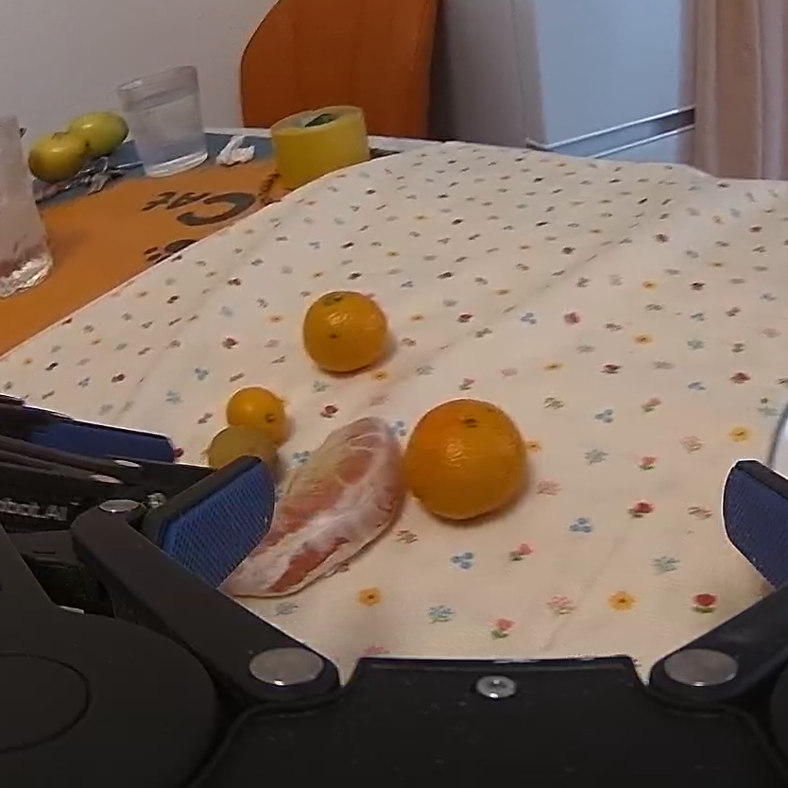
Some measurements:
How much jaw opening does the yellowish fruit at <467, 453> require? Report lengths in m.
0.042
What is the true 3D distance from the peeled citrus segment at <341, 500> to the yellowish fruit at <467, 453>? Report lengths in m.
0.045
